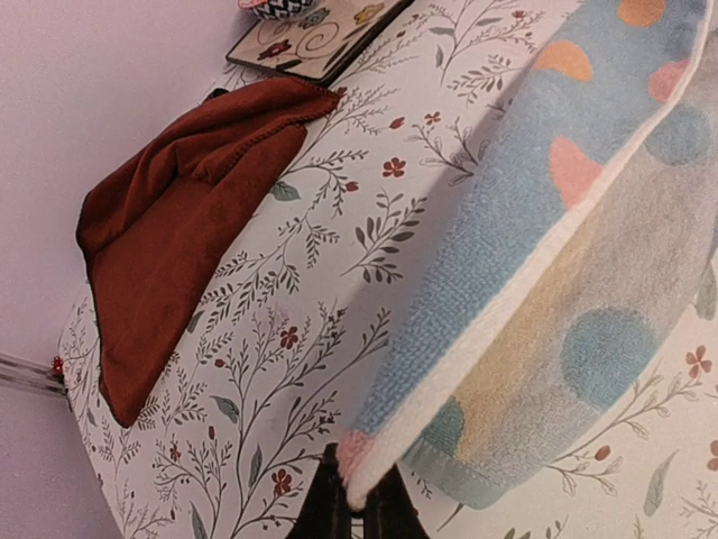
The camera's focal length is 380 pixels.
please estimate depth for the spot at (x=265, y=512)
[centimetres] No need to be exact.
I'd estimate 20 cm.

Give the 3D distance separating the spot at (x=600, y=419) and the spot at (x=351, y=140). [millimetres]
Approximately 236 mm.

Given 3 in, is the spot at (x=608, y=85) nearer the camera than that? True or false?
false

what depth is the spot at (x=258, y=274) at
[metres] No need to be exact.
That's 0.27 m.

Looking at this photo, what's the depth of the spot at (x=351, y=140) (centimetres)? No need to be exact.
27 cm or so.

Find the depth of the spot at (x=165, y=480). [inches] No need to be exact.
10 in or so.

